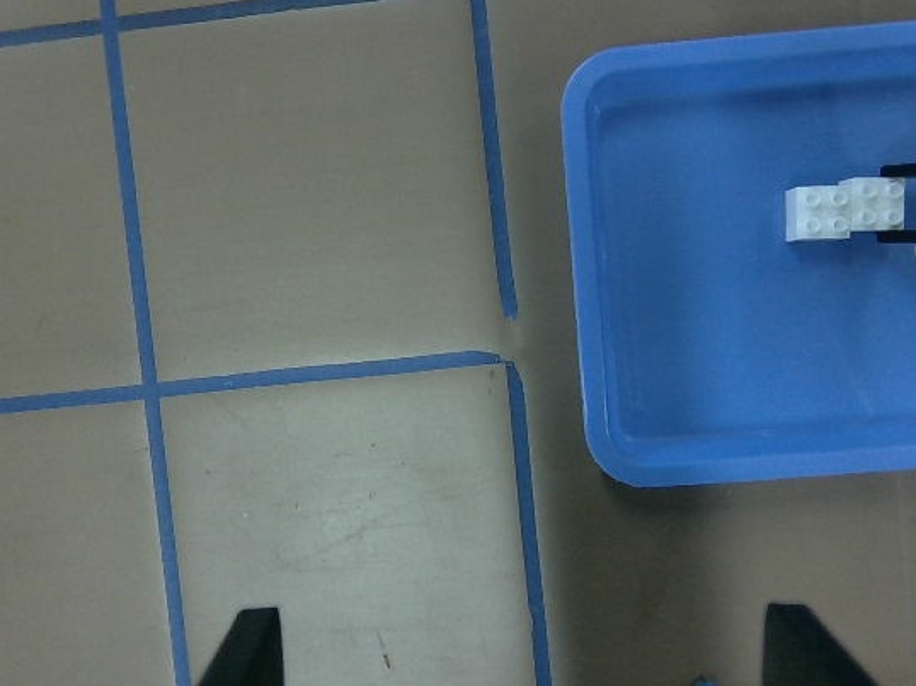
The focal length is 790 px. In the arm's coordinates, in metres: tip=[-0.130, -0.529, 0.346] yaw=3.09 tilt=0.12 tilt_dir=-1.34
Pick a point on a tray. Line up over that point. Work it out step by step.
Tray: at (746, 354)
Going straight down, the gripper lands at: (508, 421)
Error right in the picture ≈ 0.152 m
Error up in the picture ≈ 0.041 m
Picture right, in the arm's axes = (cos(yaw), sin(yaw)) = (cos(3.09), sin(3.09)) = (-0.999, 0.052)
Picture up, in the arm's axes = (-sin(yaw), cos(yaw)) = (-0.052, -0.999)
Move = error right × picture right + error up × picture up = 0.152 × (-0.999, 0.052) + 0.041 × (-0.052, -0.999) = (-0.154, -0.033) m
New position = tip + move = (-0.130, -0.529) + (-0.154, -0.033) = (-0.284, -0.562) m
Length of the move = √((-0.154)² + (-0.033)²) = 0.157 m
Lined up already (within 0.02 m)? 0.157 ≥ 0.02, so no
